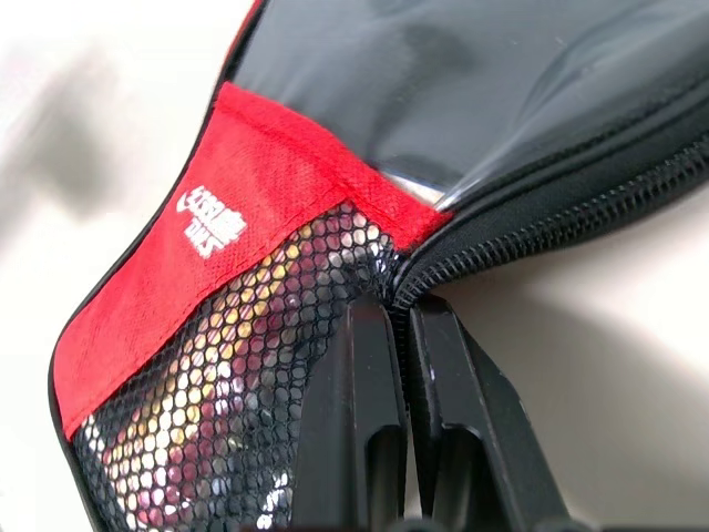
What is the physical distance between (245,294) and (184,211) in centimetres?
4.3

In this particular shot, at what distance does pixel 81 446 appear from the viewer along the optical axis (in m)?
0.138

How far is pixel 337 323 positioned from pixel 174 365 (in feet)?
0.177

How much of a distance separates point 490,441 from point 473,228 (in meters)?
0.039

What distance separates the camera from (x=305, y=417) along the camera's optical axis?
0.210 feet

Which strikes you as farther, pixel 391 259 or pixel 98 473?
pixel 98 473

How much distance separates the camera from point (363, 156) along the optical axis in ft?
0.366

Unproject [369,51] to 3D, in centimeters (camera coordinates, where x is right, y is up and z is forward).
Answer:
(0.6, 5.9, 11.8)

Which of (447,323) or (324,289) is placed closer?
(447,323)

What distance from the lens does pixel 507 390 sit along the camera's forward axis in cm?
6.6

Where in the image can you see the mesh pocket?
(238, 365)

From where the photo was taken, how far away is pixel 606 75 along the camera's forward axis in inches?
3.31

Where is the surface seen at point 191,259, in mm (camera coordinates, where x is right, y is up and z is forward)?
(-47, 2, 129)

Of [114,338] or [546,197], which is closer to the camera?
[546,197]

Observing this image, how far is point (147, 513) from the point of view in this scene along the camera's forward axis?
0.115 m

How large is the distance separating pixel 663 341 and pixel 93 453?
0.505 ft

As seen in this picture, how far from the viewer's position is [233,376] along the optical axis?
0.362 feet

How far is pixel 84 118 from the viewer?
25.6cm
